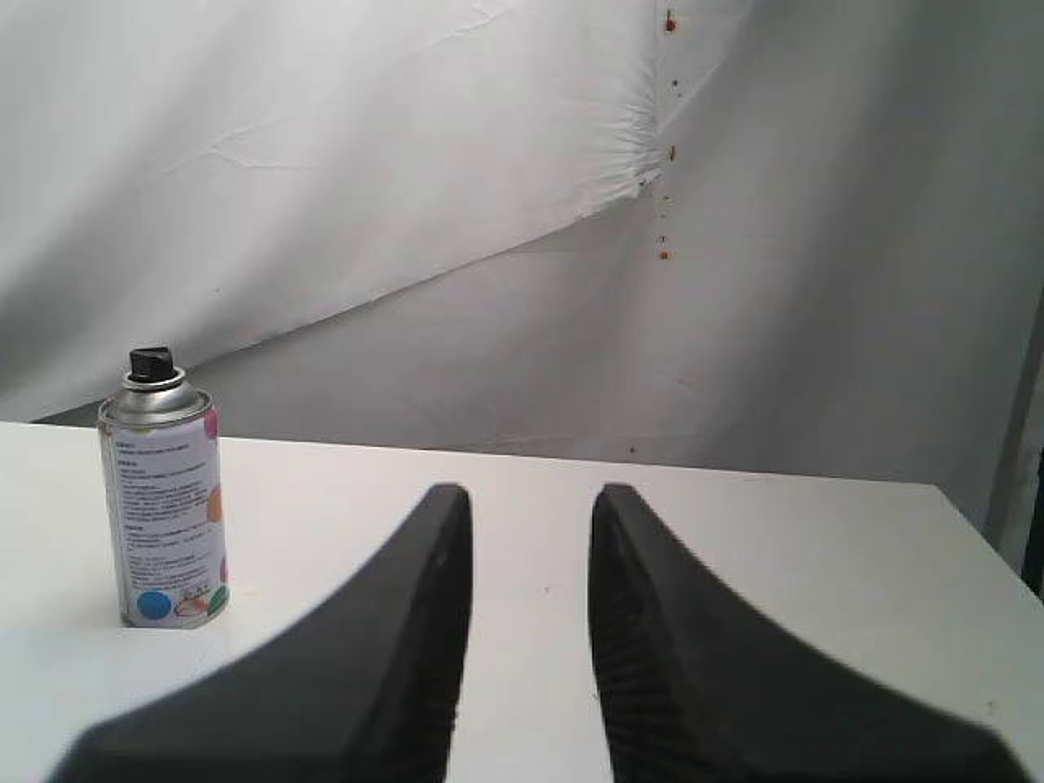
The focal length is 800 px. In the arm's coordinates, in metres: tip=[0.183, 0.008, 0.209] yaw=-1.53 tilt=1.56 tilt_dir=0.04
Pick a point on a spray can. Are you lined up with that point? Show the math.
Spray can: at (165, 498)
Going straight down, the gripper lands: below the picture
Offset right in the picture ~ -0.185 m
Offset up in the picture ~ 0.291 m
Picture right, in the arm's axes = (cos(yaw), sin(yaw)) = (cos(-1.53), sin(-1.53)) = (0.041, -0.999)
Picture up, in the arm's axes = (-sin(yaw), cos(yaw)) = (0.999, 0.041)
Move = offset right * picture right + offset up * picture up = -0.185 * (0.041, -0.999) + 0.291 * (0.999, 0.041) = (0.283, 0.197) m
Goal = tip + move = (0.183, 0.008) + (0.283, 0.197) = (0.466, 0.205) m
Length of the move = sqrt(0.283**2 + 0.197**2) = 0.345 m
Lined up (within 0.02 m)? 0.345 >= 0.02, so no
